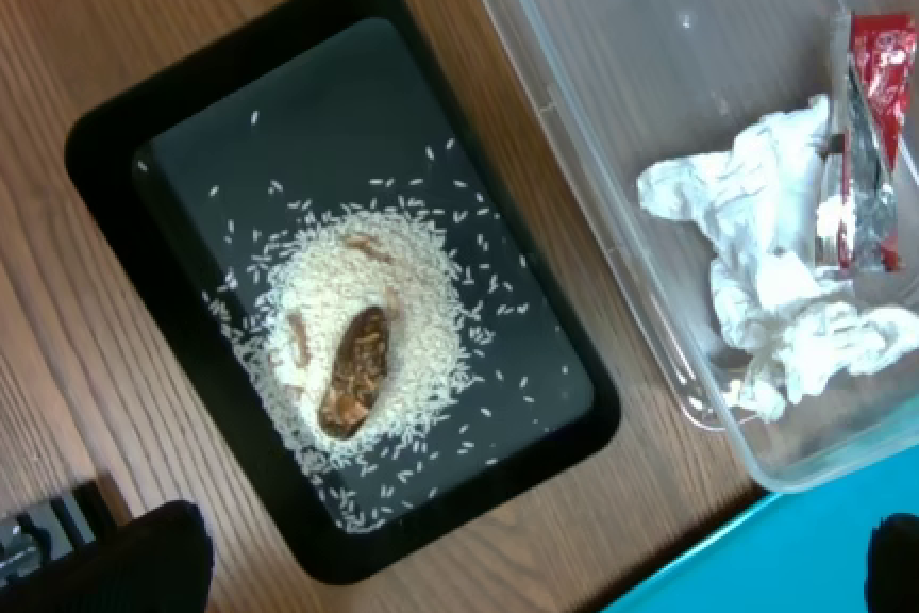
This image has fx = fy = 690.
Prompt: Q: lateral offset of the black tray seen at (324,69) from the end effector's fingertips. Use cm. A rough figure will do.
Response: Left 12 cm.

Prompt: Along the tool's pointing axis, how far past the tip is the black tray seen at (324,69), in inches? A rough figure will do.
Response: About 12 in.

